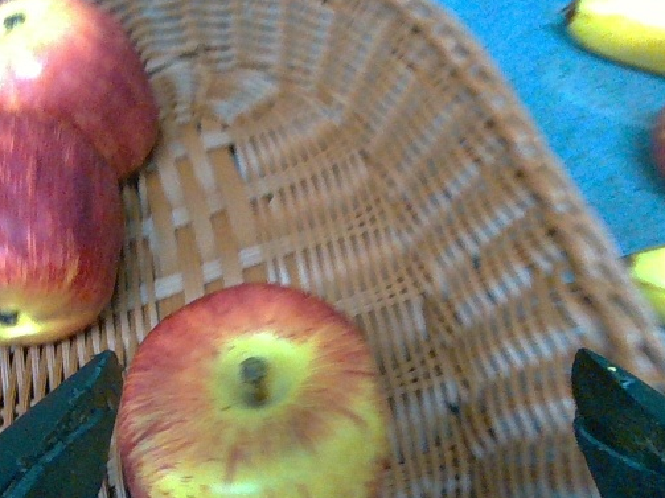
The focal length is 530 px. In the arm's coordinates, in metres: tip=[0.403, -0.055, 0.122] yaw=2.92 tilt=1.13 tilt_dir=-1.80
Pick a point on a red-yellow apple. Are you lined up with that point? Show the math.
Red-yellow apple: at (253, 426)
Where the gripper would land if it went straight down: (323, 404)
Offset right in the image ≈ -0.016 m
Offset up in the image ≈ -0.006 m
Image right, in the arm's axes = (cos(yaw), sin(yaw)) = (cos(2.92), sin(2.92)) = (-0.976, 0.220)
Image up, in the arm's axes = (-sin(yaw), cos(yaw)) = (-0.220, -0.976)
Move = offset right × image right + offset up × image up = -0.016 × (-0.976, 0.220) + (-0.006) × (-0.220, -0.976) = (0.017, 0.002) m
Goal = tip + move = (0.403, -0.055) + (0.017, 0.002) = (0.420, -0.053) m
Length of the move = √(0.017² + 0.002²) = 0.017 m
Lined up (within 0.02 m)? 0.017 < 0.02, so yes
